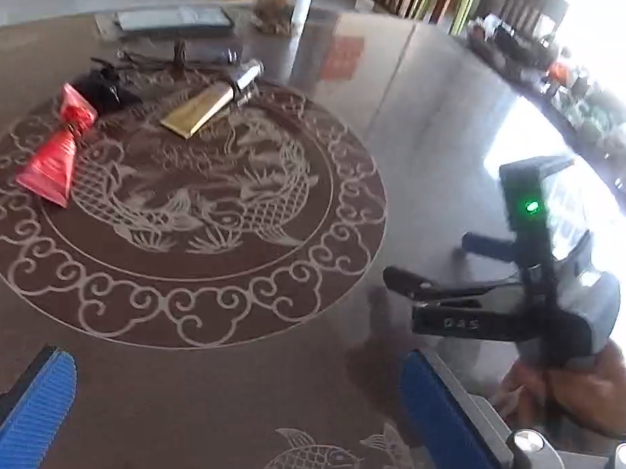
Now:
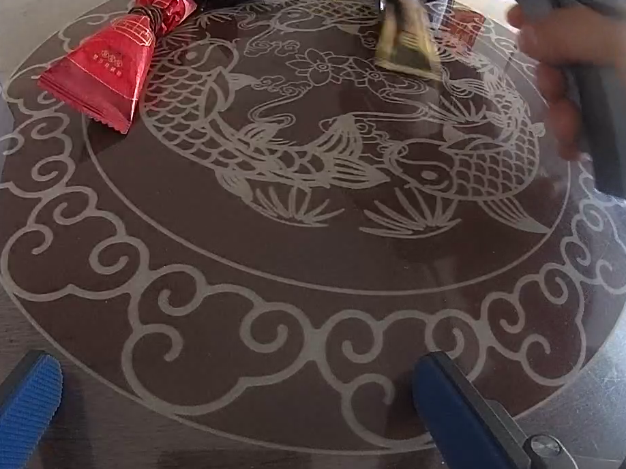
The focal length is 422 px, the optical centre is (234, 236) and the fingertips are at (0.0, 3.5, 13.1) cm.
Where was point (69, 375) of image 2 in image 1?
[56, 332]
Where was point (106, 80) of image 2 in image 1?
[52, 176]
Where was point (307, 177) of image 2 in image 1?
[159, 226]
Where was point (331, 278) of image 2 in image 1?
[170, 274]
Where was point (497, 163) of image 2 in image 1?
[273, 207]
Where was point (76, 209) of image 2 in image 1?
[45, 249]
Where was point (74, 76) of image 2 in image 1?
[35, 175]
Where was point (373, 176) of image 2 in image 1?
[194, 223]
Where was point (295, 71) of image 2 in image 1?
[156, 162]
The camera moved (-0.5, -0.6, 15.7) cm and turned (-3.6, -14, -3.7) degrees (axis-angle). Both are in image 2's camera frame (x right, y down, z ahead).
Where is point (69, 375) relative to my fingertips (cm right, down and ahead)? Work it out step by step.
In image 1: (56, 332)
Lens distortion: too large to triangulate
Depth ~ 11.3 cm
Right of the camera ~ -4.9 cm
Down from the camera ~ 4.1 cm
From the fingertips = (right, down, depth) - fingertips = (-4.9, 4.1, 11.3) - (0.0, 3.5, 13.1) = (-4.9, 0.6, -1.8) cm
Is that point where the fingertips would close? maybe
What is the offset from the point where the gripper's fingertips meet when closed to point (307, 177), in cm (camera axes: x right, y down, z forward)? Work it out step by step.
In image 1: (159, 226)
Lens distortion: small
Without the rotation = (159, 226) rotated by (3.6, 14, 3.7) degrees = (264, 198)
Disparity in x = 264 - 307 = -43 px
Pixels from centre = 264 - 234 = 30 px
Depth = (focal length * move right - pixels from centre * move ahead) / disparity = (422 * (-0.5) - 30 * 15.7) / (-43) = (-211 - 471) / (-43) = -682 / (-43) = 15.9 cm
Right of the camera = (x - centre x) * depth / focal length = (307 - 234) * 15.9 / 422 = 2.8 cm
Down from the camera = (y - centre y) * depth / focal length = (177 - 236) * 15.9 / 422 = -2.2 cm
From the fingertips = (right, down, depth) - fingertips = (2.8, -2.2, 15.9) - (0.0, 3.5, 13.1) = (2.8, -5.7, 2.8) cm
Is that point where the fingertips would close? no
